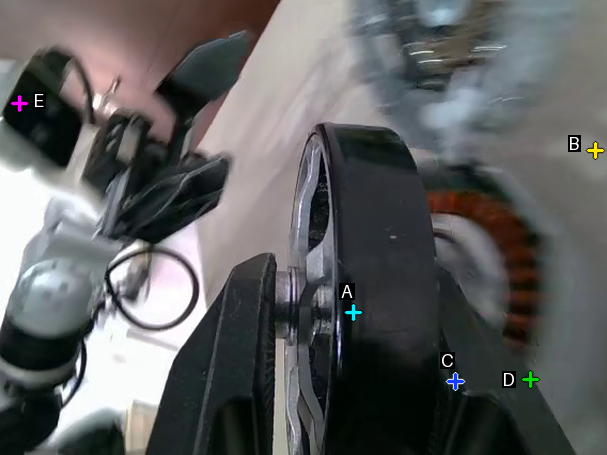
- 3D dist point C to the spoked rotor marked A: 1.7 cm
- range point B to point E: 21.5 cm
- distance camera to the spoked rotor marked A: 6.0 cm
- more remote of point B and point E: Point E
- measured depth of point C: 5.8 cm
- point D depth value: 6.1 cm
